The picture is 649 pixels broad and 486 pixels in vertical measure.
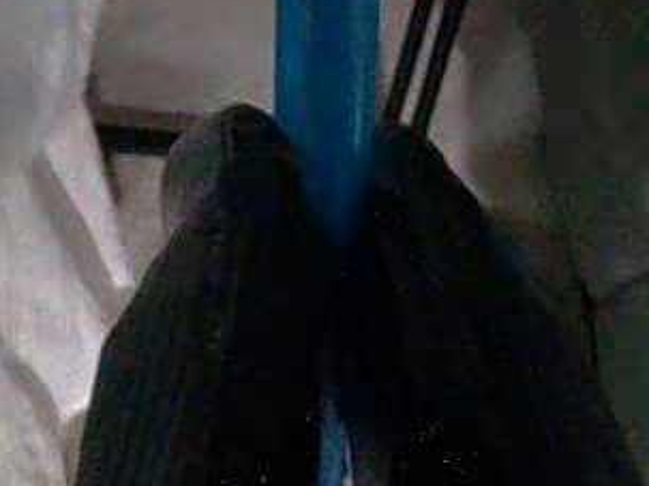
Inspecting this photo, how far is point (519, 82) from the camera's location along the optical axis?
0.901 meters

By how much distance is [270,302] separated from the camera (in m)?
0.067

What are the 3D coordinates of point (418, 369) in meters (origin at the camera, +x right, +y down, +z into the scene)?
(0.007, 0.009, 0.064)

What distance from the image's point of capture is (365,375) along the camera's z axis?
74 mm

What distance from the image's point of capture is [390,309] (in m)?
0.071

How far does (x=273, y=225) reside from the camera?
0.241 ft

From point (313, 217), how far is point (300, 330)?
0.60 inches

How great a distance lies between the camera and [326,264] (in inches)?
3.10

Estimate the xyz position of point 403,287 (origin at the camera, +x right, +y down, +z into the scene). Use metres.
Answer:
(0.006, 0.003, 0.070)

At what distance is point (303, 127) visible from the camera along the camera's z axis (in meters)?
0.080

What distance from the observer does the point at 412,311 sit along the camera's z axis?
0.223 ft

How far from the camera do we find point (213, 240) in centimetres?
7.2

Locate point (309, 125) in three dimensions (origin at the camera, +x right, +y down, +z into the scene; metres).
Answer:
(-0.001, -0.011, 0.079)
